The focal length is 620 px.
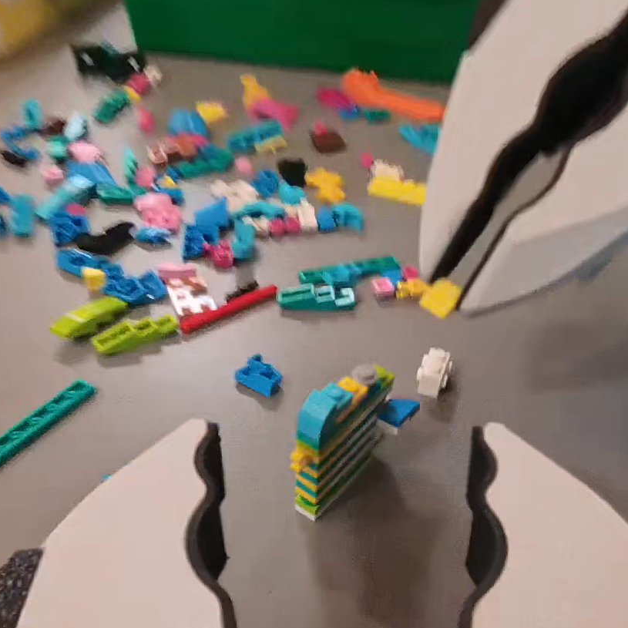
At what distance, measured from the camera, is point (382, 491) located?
20.0 centimetres

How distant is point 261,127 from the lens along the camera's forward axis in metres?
0.396

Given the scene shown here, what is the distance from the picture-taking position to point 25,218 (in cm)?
31.9

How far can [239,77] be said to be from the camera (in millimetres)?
485

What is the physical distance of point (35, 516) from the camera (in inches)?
7.45

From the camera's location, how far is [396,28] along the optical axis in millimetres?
476
